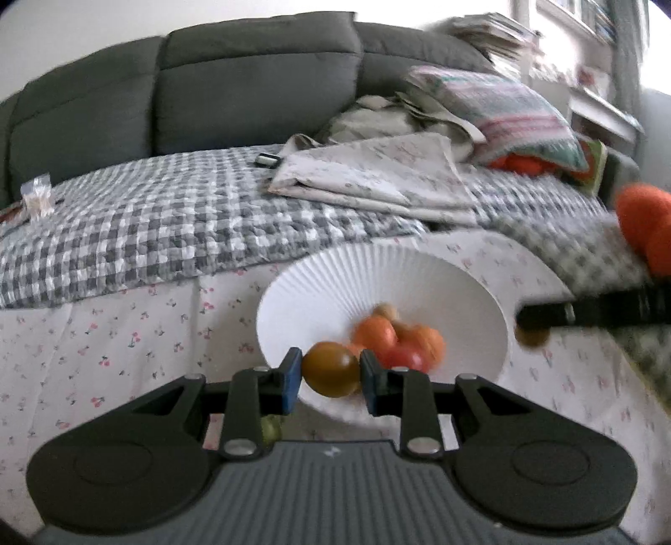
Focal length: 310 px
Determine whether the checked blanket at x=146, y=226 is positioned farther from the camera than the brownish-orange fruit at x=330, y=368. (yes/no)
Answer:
Yes.
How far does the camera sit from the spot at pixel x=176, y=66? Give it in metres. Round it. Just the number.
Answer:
0.66
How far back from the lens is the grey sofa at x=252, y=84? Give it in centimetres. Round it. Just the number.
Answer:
69
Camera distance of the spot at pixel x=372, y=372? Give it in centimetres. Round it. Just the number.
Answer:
11
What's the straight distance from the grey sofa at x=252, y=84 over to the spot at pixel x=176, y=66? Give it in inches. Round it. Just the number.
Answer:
10
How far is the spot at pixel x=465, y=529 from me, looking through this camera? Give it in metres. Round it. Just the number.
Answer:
0.04
